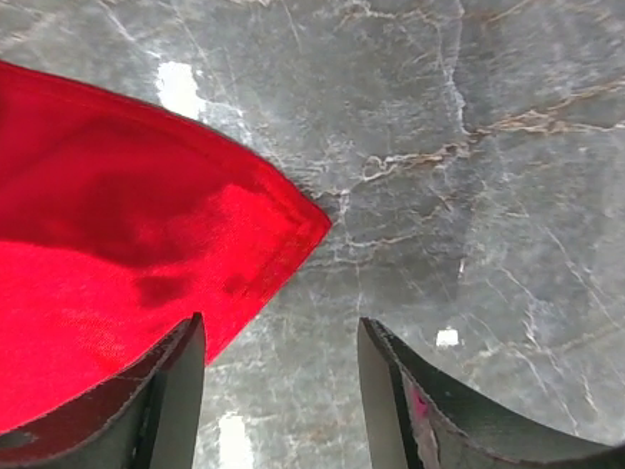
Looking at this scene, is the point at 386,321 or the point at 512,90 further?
the point at 386,321

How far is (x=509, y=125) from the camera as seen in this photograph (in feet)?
0.450

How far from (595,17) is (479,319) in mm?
80

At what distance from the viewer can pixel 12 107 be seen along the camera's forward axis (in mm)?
143

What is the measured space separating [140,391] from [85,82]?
91mm

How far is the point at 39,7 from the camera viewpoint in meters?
0.140

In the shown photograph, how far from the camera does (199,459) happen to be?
193mm

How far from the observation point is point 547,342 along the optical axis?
15.8 centimetres

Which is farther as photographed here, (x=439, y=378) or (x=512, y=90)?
(x=512, y=90)

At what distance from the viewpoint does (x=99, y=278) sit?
0.150 meters

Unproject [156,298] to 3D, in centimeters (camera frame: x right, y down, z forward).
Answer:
(-4.4, 1.8, 15.6)

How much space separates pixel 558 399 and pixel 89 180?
14.6 centimetres

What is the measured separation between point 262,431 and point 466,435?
4.83 inches

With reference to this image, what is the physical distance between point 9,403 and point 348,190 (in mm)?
116

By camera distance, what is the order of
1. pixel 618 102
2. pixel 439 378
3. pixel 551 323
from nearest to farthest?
pixel 439 378
pixel 618 102
pixel 551 323

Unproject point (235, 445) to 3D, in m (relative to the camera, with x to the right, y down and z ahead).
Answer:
(-0.027, 0.072, 0.188)

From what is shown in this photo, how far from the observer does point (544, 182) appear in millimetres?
141

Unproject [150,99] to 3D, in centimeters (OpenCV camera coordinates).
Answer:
(-4.2, -3.5, 14.6)

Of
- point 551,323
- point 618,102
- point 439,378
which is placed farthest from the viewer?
point 551,323

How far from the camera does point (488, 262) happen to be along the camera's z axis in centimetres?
15.1

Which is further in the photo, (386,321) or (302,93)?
(386,321)

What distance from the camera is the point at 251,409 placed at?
18.1cm

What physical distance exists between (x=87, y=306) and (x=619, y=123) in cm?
14.4
